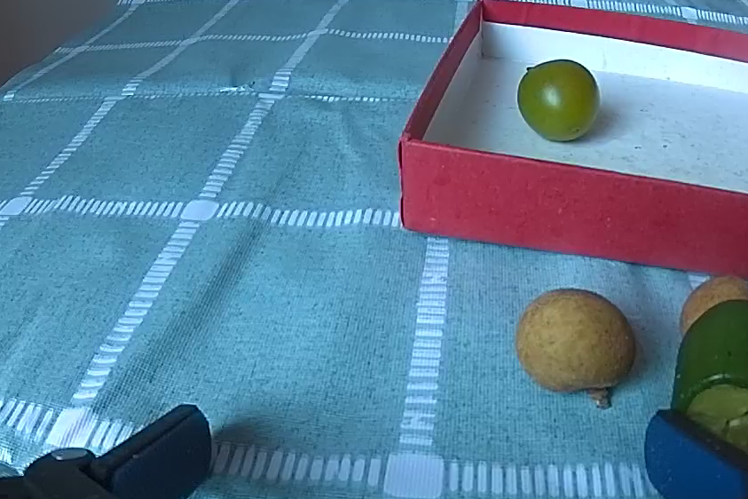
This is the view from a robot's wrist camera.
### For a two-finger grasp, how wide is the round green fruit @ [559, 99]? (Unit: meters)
About 0.034 m.

